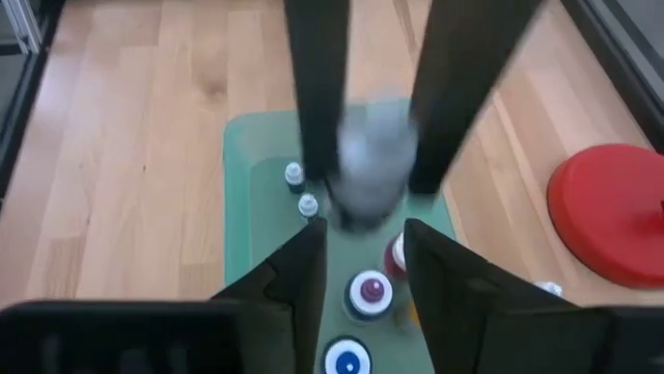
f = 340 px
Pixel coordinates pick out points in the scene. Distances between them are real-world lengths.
The vector from point (80, 348) to point (640, 260) has a length of forty centimetres.
From the viewpoint of this photo, point (645, 252) is thirty centimetres away.
The straight-line distance between point (645, 252) and point (104, 226) is fifty-two centimetres.
The scene depth at point (245, 294) is six centimetres.
Between point (370, 90) and point (640, 260), the one lying at greater depth is point (370, 90).
Relative to the camera, point (104, 226) sits at a depth of thirty-four centimetres.
The camera is separated from point (80, 348) by four centimetres.
